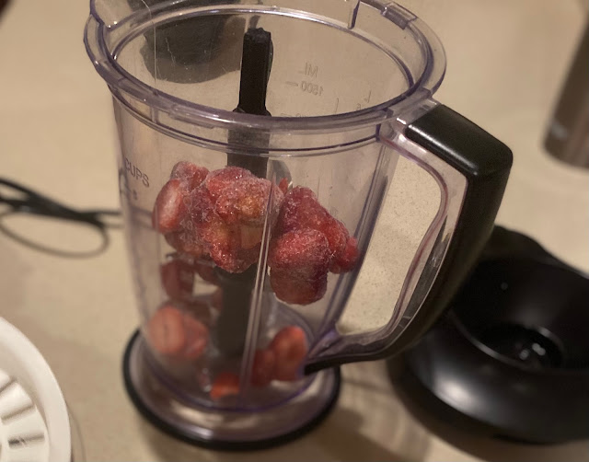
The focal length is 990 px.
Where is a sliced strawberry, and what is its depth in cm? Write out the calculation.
Location: (311, 218)
Edge pixels: (284, 199), (345, 242)
Apparent size = √((345 - 284)² + (242 - 199)²) = 75 px
Physical size ≈ 3.8 cm
Distance from the camera = focal length · physical size / apparent size = 990 · 3.8 / 75 = 50.2 cm
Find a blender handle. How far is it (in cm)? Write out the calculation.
Location: (468, 224)
Edge pixels: (387, 356), (483, 130)
Apparent size = √((483 - 387)² + (356 - 130)²) = 246 px
Physical size ≈ 11.6 cm
Distance from the camera = focal length · physical size / apparent size = 990 · 11.6 / 246 = 46.7 cm
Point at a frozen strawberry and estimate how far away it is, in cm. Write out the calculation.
Location: (299, 266)
Edge pixels: (295, 303), (304, 229)
Apparent size = √((304 - 295)² + (303 - 229)²) = 75 px
Physical size ≈ 3.8 cm
Distance from the camera = focal length · physical size / apparent size = 990 · 3.8 / 75 = 50.2 cm
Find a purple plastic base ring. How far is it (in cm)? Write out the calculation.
Location: (236, 422)
Edge pixels: (130, 397), (321, 421)
Apparent size = √((321 - 130)² + (421 - 397)²) = 193 px
Physical size ≈ 11.4 cm
Distance from the camera = focal length · physical size / apparent size = 990 · 11.4 / 193 = 58.5 cm
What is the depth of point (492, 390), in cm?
57.5
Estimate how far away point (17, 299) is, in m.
0.62
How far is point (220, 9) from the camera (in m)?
0.55
